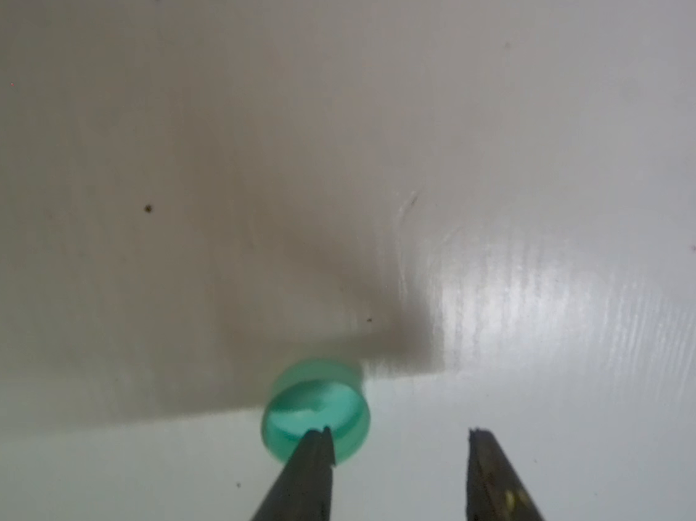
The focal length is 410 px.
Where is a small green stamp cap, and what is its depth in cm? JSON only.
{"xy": [316, 411], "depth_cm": 10.4}
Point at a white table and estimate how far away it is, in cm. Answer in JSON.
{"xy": [643, 107], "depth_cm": 9.8}
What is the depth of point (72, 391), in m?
0.096
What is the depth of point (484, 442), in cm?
8.8
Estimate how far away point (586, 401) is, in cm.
12.5
